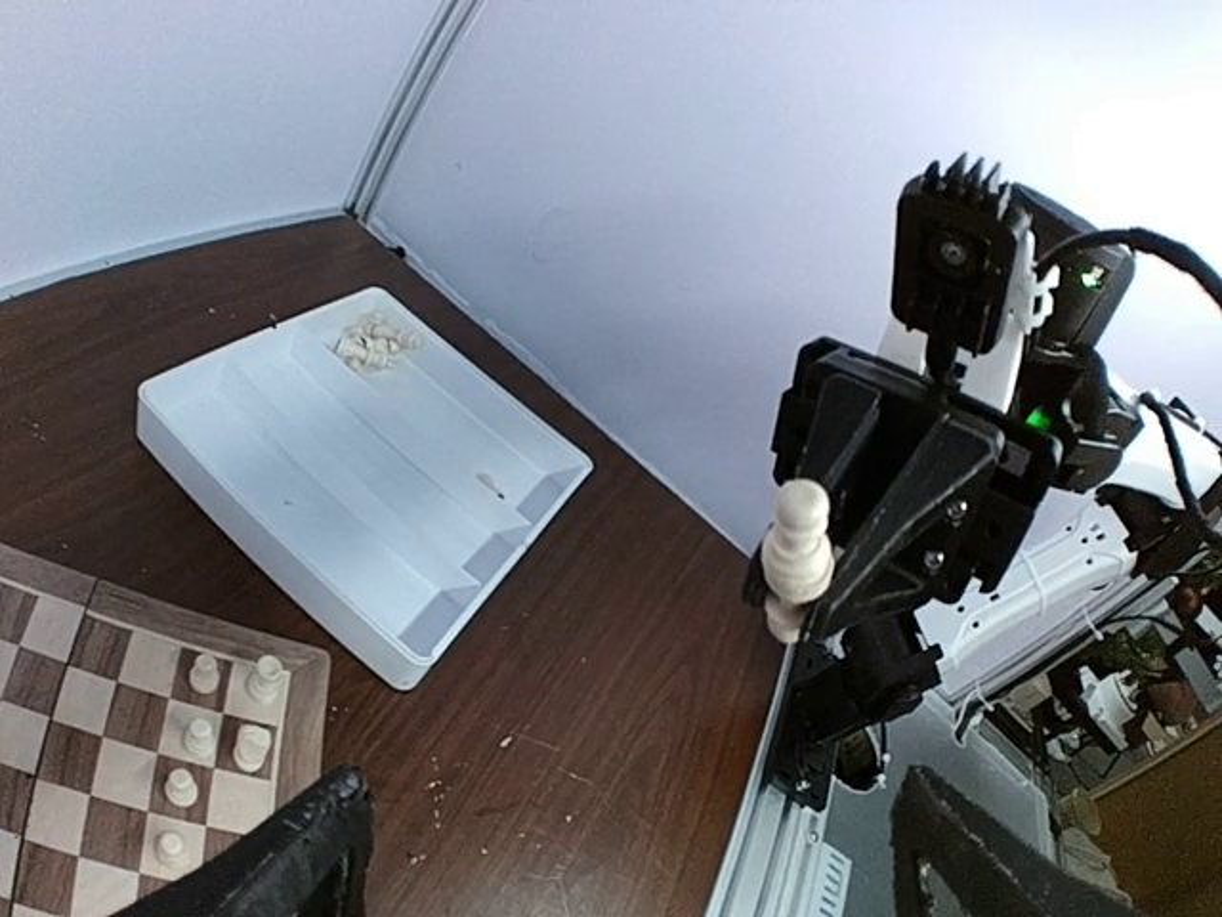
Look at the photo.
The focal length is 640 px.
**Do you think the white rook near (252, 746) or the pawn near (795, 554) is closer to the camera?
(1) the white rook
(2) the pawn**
(2) the pawn

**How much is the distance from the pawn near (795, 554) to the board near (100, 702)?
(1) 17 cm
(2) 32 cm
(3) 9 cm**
(2) 32 cm

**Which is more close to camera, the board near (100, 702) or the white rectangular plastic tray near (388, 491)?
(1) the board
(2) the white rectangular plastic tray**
(1) the board

